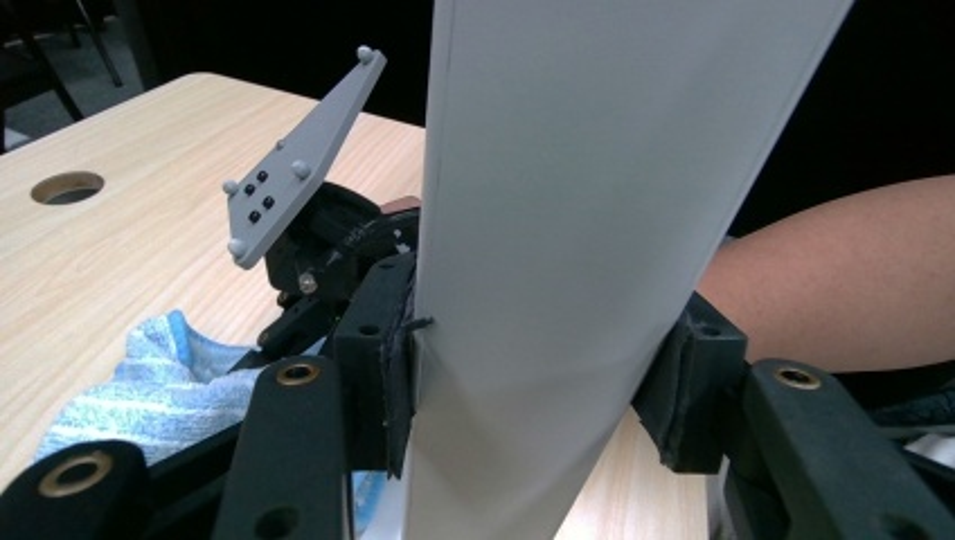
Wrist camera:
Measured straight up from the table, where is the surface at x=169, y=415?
2.3 in.
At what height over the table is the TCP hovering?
7.0 in.
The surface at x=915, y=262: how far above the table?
5.1 in.
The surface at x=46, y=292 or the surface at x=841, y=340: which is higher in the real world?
The surface at x=841, y=340.
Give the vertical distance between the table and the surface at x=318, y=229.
5.7 in.
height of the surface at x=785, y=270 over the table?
4.4 in.
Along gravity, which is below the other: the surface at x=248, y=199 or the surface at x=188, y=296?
The surface at x=188, y=296.
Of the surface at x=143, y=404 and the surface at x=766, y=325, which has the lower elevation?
The surface at x=143, y=404.
